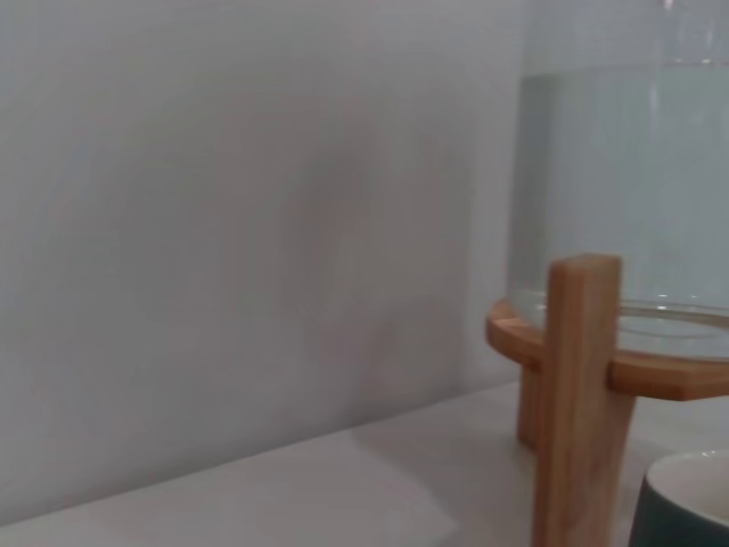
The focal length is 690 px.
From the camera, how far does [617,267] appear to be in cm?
26.9

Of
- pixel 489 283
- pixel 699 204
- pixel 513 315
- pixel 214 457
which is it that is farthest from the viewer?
pixel 489 283

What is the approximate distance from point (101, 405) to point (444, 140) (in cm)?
28.0

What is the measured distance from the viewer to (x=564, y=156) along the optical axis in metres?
0.304

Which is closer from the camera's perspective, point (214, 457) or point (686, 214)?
point (686, 214)

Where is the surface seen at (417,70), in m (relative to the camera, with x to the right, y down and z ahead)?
(0.040, -0.136, 0.458)

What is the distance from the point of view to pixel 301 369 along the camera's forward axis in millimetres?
454

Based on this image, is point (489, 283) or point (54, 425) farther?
point (489, 283)

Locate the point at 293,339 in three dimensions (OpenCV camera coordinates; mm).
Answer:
(-41, 40, 445)

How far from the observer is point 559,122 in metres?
0.306

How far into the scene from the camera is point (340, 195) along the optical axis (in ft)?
1.456

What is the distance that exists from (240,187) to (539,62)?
7.00 inches

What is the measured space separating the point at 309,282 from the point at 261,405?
0.084m

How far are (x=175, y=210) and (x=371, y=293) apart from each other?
15.2 cm

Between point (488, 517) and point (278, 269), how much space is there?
0.186 metres

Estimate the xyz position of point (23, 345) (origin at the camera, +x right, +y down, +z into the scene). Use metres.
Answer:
(-0.167, 0.035, 0.351)

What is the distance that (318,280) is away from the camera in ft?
1.469

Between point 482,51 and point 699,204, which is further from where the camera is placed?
point 482,51

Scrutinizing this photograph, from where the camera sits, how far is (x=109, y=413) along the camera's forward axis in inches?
15.13

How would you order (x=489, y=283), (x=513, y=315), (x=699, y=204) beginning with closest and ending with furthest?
(x=699, y=204)
(x=513, y=315)
(x=489, y=283)

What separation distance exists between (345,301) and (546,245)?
0.585 feet

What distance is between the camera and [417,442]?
445 millimetres

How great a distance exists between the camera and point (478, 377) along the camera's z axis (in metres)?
0.560
